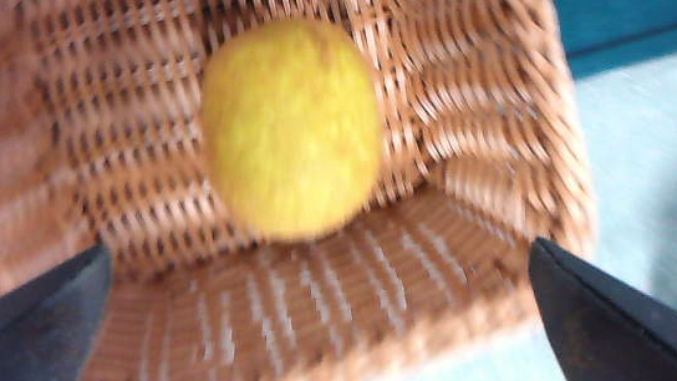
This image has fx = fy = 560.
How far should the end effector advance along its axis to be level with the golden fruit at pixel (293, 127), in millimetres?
49 mm or so.
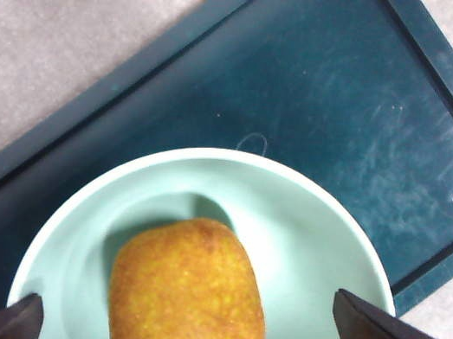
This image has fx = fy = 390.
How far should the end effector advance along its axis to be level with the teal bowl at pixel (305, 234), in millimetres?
40 mm or so.
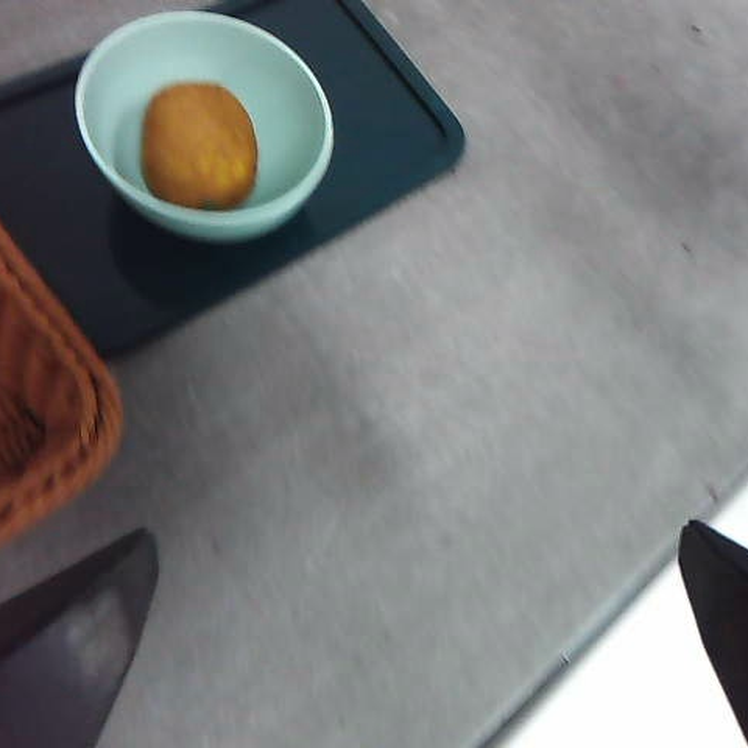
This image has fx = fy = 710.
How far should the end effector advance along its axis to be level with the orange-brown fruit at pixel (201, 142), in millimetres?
268 mm or so.
